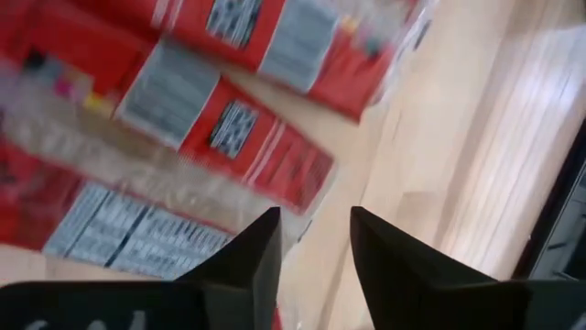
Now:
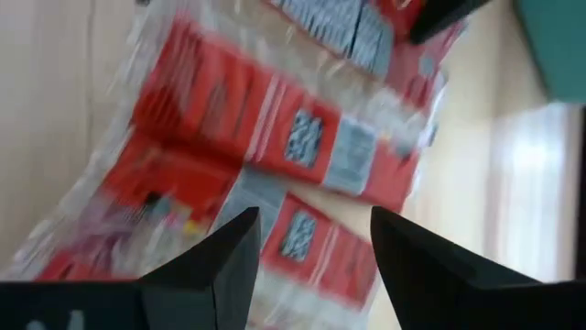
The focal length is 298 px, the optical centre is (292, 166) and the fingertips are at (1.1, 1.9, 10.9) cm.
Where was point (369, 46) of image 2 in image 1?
out of view
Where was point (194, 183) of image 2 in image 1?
[94, 48]
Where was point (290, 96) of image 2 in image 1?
out of view
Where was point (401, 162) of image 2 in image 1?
[367, 61]
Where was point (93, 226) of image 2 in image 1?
out of view
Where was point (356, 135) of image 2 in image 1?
[309, 14]
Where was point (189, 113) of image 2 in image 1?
out of view
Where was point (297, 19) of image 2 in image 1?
out of view
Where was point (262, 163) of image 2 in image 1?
[176, 33]
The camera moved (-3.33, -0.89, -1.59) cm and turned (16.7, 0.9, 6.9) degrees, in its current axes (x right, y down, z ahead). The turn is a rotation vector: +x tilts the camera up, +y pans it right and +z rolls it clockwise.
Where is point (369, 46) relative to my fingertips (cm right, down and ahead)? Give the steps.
Same point in image 1: out of view, so can't triangulate
Depth by eye ≈ 15.7 cm
Right of the camera = (x - centre x) · depth / focal length = (369 - 292) · 15.7 / 298 = 4.1 cm
Down from the camera = (y - centre y) · depth / focal length = (46 - 166) · 15.7 / 298 = -6.3 cm
Offset = (right, down, depth) - fingertips = (4.1, -6.3, 15.7) - (1.1, 1.9, 10.9) = (3.0, -8.2, 4.8) cm
Between the fingers? no
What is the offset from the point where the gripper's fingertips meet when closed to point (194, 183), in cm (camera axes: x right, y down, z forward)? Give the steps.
Same point in image 1: (94, 48)
Lens distortion: small
Corrected for the turn = (94, 48) rotated by (-16.7, -0.9, -6.9) degrees = (92, 163)
Disparity in x = 92 - 194 = -102 px
Pixels from centre = 92 - 292 = -200 px
Depth = (focal length · move right - pixels from centre · move ahead) / disparity = (298 · (-3.33) - (-200) · (-1.59)) / (-102) = (-992.34 - 318) / (-102) = -1310.34 / (-102) = 12.8 cm
Right of the camera = (x - centre x) · depth / focal length = (194 - 292) · 12.8 / 298 = -4.2 cm
Down from the camera = (y - centre y) · depth / focal length = (183 - 166) · 12.8 / 298 = 0.7 cm
Offset = (right, down, depth) - fingertips = (-4.2, 0.7, 12.8) - (1.1, 1.9, 10.9) = (-5.3, -1.2, 1.9) cm
Between the fingers? no
